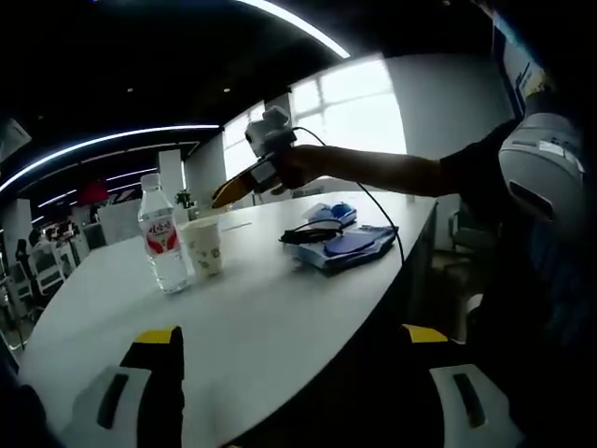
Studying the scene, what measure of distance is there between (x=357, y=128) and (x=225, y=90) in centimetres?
225.3

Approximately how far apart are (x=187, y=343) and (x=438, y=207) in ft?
8.347

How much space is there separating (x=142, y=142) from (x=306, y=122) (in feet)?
14.804

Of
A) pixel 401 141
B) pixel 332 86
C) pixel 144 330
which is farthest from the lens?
pixel 332 86

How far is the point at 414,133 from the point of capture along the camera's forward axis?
1.794m

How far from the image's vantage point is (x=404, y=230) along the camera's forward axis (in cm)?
44.5

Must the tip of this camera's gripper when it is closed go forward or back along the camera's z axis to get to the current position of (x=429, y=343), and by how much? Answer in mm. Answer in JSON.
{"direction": "back", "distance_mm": 56}

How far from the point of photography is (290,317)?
0.629ft

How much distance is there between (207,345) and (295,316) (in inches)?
3.69

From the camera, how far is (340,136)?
2.523 metres

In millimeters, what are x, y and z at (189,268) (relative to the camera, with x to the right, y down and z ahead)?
(-211, 62, 349)

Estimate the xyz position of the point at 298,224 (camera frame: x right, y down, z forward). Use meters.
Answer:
(0.007, -0.039, 0.623)

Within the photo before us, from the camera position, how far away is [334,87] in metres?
2.286

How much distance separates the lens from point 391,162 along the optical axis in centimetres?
28.5

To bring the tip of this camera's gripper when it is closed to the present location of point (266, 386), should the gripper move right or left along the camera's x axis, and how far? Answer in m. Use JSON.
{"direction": "left", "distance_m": 0.018}

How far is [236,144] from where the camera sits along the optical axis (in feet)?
13.704

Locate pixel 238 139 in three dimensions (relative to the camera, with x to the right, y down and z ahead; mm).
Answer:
(-1347, -2279, 4095)

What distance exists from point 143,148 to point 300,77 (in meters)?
4.631

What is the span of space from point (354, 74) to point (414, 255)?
294.2 cm

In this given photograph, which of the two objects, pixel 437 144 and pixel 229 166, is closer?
pixel 437 144

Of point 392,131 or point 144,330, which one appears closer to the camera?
point 144,330

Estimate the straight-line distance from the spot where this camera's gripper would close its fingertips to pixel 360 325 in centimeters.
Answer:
8.3

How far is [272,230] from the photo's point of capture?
59.1cm

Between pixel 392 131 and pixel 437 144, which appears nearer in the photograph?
pixel 437 144

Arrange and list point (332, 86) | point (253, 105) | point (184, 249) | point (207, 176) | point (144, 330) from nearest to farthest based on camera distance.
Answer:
point (144, 330)
point (184, 249)
point (332, 86)
point (253, 105)
point (207, 176)

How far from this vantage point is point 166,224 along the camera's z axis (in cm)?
23.3

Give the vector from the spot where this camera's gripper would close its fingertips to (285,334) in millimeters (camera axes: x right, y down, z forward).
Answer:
(-7, 40, 43)
